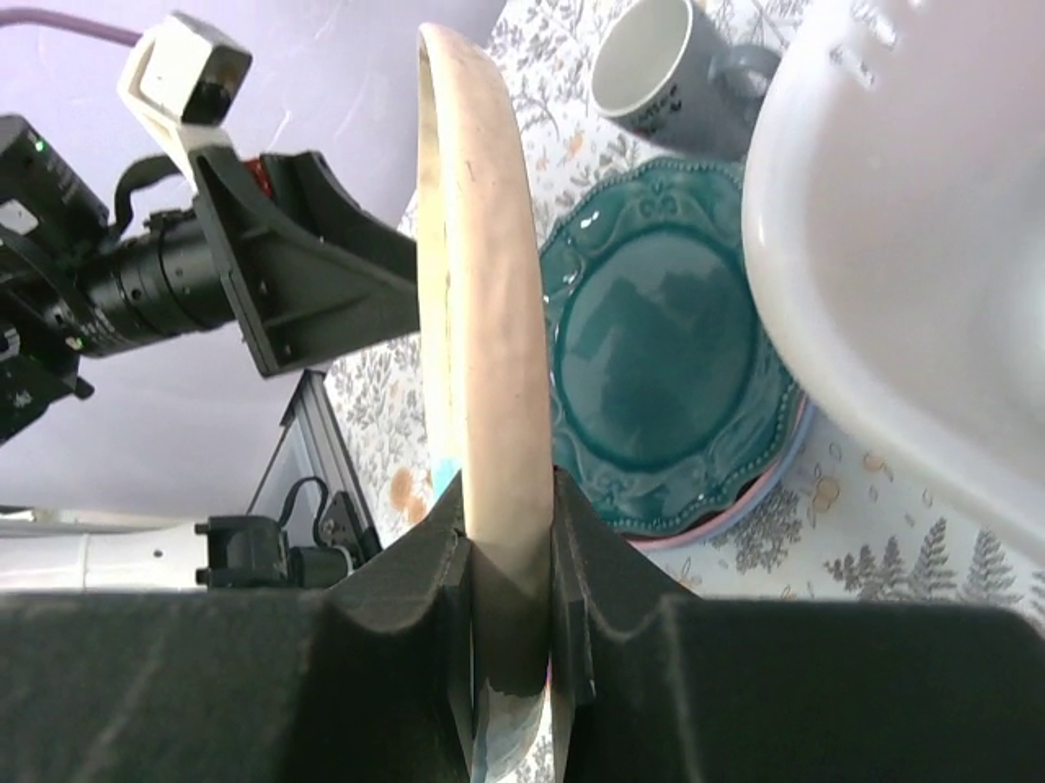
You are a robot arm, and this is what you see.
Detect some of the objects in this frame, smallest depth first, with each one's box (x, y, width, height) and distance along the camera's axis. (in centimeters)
white plastic basin: [743, 0, 302, 560]; 19.8 cm
pink plate: [625, 395, 190, 156]; 29.2 cm
gray mug: [589, 0, 191, 161]; 33.5 cm
green plate: [540, 158, 258, 379]; 34.8 cm

